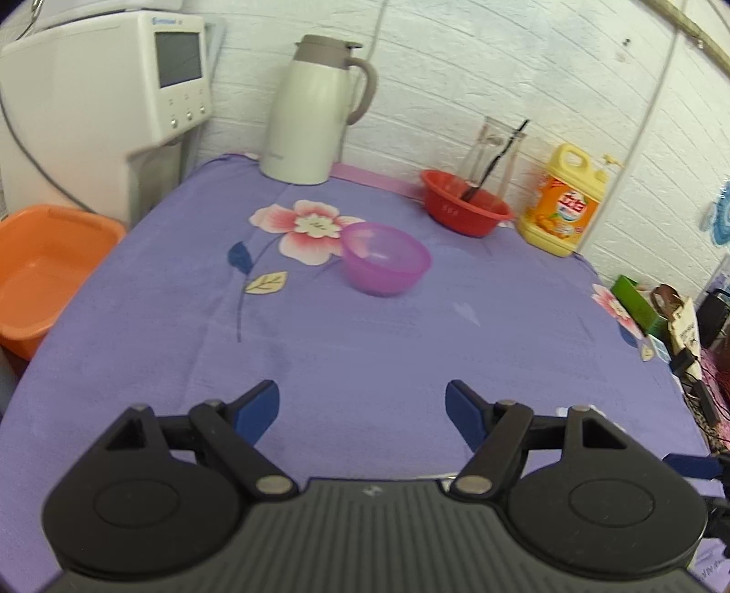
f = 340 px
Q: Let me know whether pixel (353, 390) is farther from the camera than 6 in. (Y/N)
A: Y.
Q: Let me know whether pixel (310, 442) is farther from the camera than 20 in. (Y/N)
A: N.
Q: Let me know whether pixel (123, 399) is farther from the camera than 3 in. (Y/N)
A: Y.
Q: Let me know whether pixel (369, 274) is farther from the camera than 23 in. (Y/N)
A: N.
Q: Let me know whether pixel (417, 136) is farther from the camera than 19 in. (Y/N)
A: Y.
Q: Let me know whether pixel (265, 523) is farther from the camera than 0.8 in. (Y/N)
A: Y.
